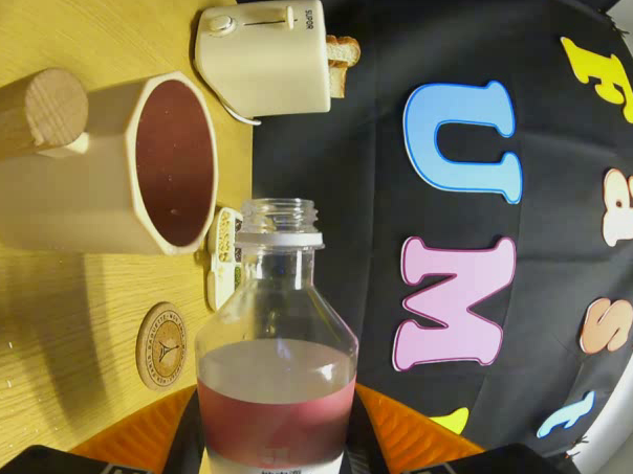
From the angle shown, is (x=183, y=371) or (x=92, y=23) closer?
(x=92, y=23)

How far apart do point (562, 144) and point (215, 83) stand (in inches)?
34.61

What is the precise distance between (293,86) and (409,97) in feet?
1.460

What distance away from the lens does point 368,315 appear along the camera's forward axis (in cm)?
74.9

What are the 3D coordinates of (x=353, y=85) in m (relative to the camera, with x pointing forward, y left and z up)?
(0.736, -0.095, 0.410)

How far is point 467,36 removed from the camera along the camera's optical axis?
725 millimetres

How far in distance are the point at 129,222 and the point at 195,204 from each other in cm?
5.1

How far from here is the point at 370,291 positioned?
29.41 inches

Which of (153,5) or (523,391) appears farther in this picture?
(523,391)

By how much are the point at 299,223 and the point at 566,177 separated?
0.940 metres

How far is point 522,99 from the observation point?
2.391 ft

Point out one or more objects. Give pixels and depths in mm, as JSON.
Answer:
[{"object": "cup", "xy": [95, 168], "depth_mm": 95}, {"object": "bottle", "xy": [277, 378], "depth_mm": 99}]

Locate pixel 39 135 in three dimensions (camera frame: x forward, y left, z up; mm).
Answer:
(60, 66, 29)

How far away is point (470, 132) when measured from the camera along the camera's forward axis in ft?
2.406

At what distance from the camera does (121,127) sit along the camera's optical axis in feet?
0.308

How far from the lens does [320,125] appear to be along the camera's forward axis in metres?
0.740

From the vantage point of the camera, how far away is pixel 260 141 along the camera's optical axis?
742 mm

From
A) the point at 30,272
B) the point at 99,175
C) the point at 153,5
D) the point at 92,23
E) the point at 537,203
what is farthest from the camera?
the point at 537,203
